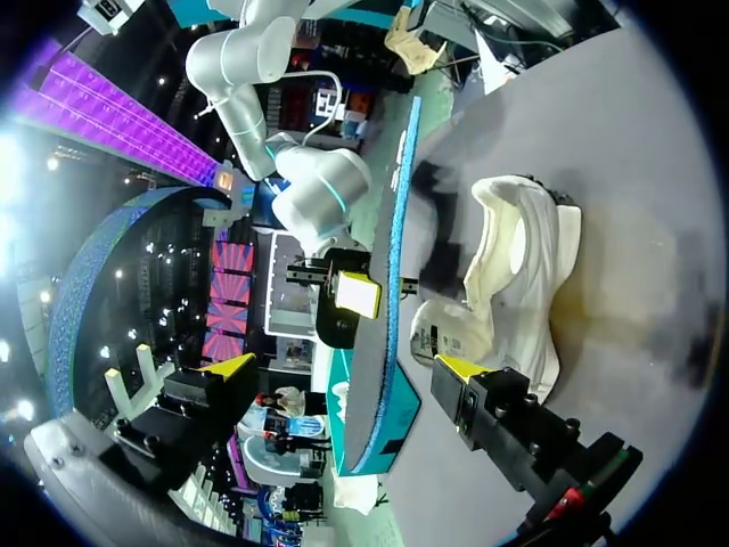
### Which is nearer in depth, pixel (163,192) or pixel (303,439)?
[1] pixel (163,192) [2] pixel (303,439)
1

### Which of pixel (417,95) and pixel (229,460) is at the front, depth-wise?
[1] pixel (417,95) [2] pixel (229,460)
1

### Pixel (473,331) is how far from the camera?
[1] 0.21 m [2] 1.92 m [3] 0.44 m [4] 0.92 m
1

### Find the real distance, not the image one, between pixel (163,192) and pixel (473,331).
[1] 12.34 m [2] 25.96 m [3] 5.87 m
3

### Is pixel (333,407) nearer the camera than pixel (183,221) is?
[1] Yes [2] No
1

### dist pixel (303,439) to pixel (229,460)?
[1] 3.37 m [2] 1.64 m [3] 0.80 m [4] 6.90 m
1

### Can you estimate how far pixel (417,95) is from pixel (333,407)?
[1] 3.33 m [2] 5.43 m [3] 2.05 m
1

